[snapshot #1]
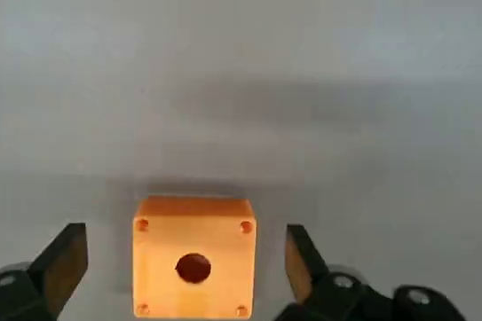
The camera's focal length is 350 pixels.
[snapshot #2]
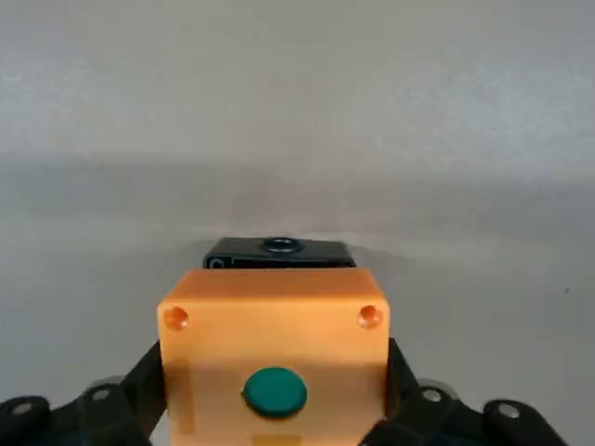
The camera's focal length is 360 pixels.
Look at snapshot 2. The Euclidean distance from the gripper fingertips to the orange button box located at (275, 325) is 4 centimeters.
